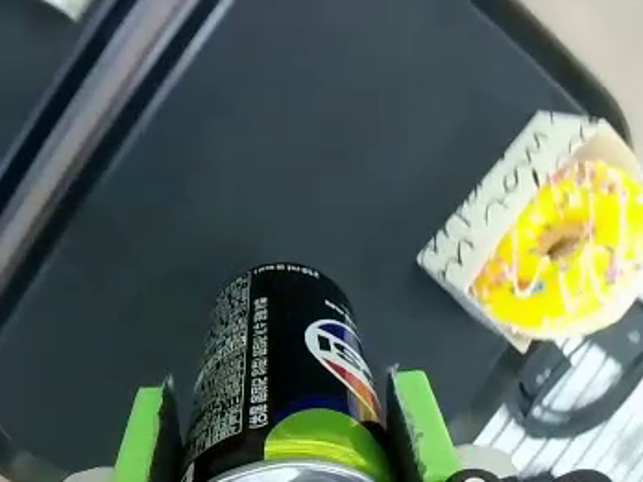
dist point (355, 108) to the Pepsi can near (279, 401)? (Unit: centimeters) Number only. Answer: 20.8
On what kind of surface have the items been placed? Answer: A dark, smooth surface
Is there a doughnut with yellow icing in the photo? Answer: Yes, a doughnut with yellow icing is visible.
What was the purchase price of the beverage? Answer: The purchase price of the beverage cannot be determined from the photo.
